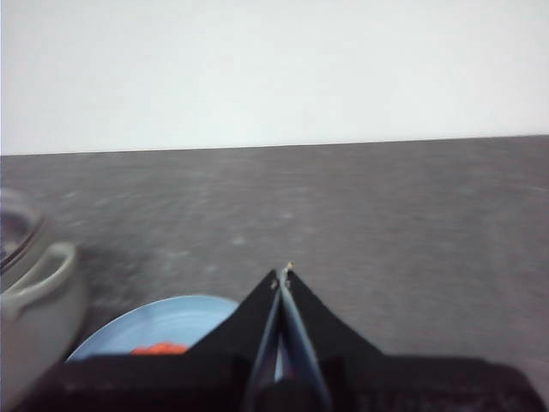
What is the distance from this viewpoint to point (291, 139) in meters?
0.806

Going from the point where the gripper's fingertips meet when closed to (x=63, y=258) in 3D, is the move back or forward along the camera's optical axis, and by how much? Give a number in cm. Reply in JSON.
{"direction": "forward", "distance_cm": 21.3}

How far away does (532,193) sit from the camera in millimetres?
563

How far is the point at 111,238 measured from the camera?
0.563 metres

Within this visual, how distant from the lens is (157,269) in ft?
1.621

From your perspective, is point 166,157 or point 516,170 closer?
point 516,170

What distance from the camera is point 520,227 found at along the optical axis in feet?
1.636

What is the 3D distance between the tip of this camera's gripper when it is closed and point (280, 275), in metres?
0.308

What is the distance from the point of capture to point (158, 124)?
2.699 ft

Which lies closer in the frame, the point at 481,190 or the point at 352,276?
the point at 352,276

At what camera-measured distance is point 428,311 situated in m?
0.397

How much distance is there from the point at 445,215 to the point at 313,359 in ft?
1.671

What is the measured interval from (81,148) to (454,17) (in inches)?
31.26

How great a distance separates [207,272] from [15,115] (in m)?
0.670

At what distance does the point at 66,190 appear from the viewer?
27.87 inches

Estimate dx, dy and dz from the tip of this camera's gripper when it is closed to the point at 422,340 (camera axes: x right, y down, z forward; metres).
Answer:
(0.134, 0.103, 0.235)

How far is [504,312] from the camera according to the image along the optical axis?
0.386 metres

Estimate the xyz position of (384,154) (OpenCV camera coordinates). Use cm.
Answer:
(19.3, -9.4, 72.3)

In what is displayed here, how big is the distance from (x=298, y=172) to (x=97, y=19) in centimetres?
47.4

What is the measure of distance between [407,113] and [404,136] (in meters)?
0.046

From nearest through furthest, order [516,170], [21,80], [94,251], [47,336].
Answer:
[47,336] → [94,251] → [516,170] → [21,80]

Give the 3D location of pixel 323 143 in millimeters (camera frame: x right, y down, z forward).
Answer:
(88, -127, 798)

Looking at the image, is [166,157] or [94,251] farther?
[166,157]

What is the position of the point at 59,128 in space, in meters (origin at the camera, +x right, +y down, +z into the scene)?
(-0.486, -0.168, 0.851)

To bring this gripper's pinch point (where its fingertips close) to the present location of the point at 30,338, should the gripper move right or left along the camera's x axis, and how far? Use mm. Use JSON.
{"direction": "left", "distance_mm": 207}

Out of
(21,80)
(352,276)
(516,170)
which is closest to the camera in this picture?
(352,276)

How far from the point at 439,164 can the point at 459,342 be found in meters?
0.378
